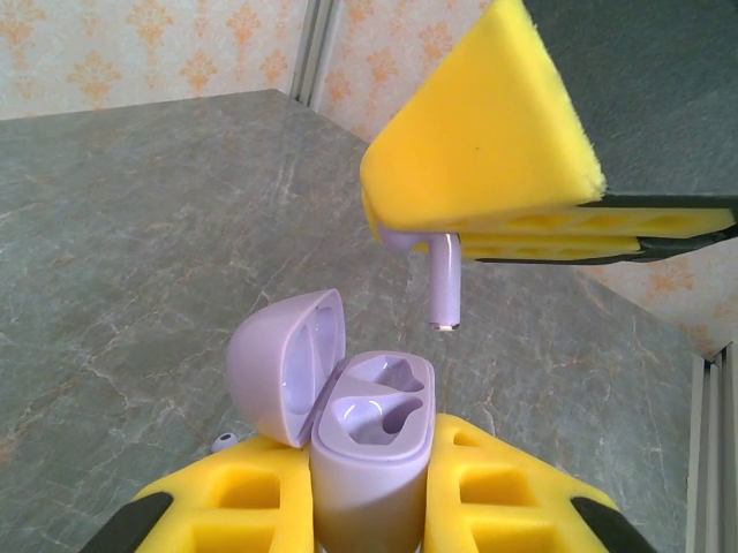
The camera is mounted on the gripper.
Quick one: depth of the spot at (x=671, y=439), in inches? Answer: Depth: 15.7 inches.
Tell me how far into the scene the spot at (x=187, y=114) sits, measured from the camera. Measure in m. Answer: The camera is 0.589 meters from the spot at (x=187, y=114).
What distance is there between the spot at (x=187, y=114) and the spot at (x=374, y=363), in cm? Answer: They're about 59.2 centimeters apart.
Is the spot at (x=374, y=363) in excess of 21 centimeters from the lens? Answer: No.
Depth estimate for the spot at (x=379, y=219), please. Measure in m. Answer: Estimated at 0.086 meters.
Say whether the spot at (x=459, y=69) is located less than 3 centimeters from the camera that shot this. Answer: No.
